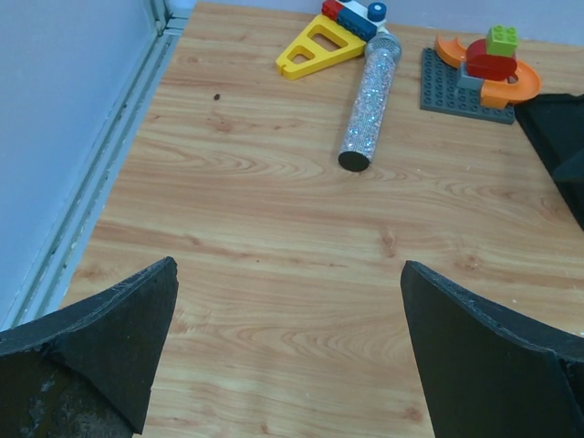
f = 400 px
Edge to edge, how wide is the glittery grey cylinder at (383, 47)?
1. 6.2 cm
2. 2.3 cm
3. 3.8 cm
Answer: 3
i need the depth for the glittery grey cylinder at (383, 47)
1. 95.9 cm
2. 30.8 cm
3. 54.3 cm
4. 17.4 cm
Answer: 3
